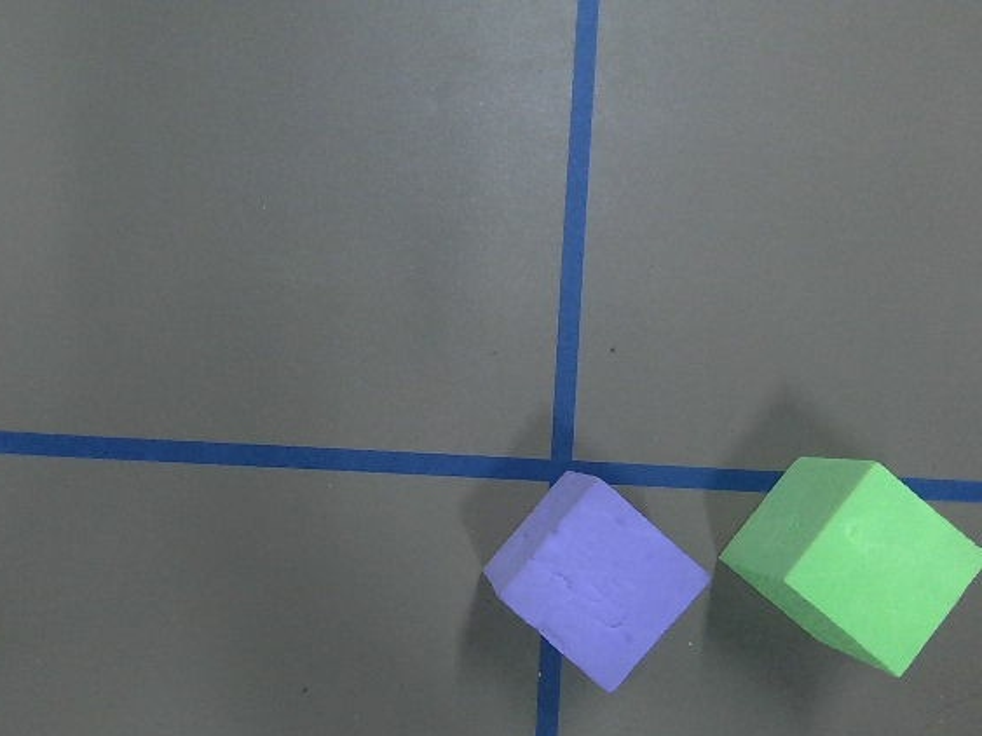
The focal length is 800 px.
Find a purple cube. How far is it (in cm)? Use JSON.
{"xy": [585, 571], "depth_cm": 30.7}
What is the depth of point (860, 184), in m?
0.37
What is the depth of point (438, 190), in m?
0.37
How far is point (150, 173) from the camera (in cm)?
36.2
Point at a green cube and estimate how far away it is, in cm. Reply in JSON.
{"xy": [845, 548], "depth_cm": 31.0}
